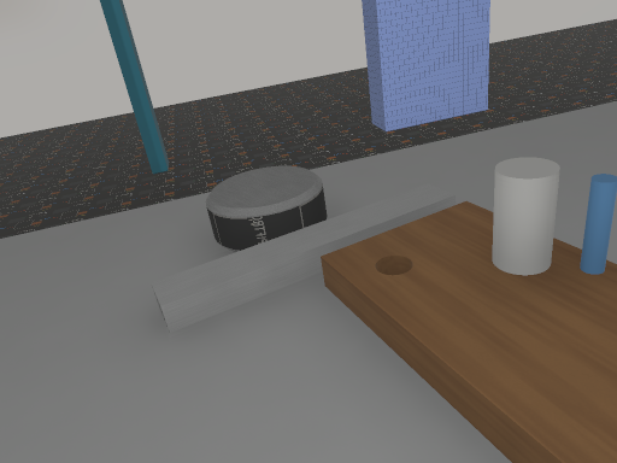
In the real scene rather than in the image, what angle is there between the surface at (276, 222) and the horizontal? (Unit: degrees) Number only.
90
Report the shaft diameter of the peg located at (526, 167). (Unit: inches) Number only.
1.1
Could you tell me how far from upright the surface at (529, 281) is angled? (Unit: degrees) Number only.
89
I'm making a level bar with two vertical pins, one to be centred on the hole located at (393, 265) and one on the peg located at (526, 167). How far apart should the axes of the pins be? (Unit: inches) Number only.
2.5
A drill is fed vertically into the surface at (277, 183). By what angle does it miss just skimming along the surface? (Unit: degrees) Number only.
90
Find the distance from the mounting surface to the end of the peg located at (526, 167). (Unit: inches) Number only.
2.0
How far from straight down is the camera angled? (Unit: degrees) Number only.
63
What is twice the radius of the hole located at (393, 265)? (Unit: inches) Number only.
0.8
